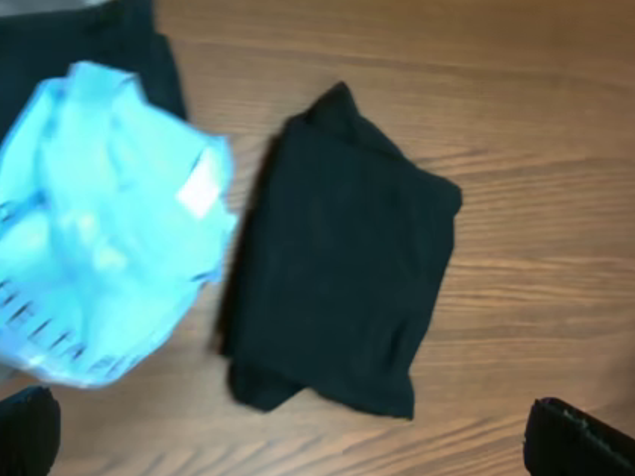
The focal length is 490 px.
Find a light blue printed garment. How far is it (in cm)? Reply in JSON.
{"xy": [76, 261], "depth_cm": 29.6}
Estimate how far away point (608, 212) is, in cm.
57.5
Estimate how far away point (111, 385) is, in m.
0.415
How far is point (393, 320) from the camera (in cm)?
45.0
